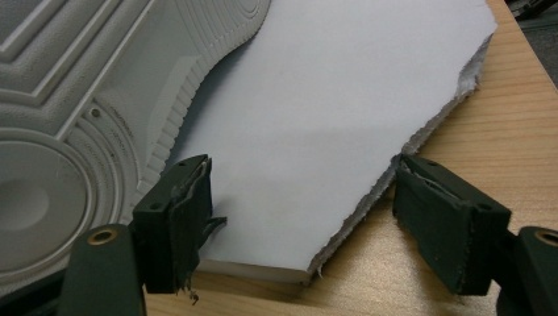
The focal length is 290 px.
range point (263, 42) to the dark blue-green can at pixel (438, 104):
no dark blue-green can in view
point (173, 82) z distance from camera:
12.1cm
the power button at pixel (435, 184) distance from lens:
not in view
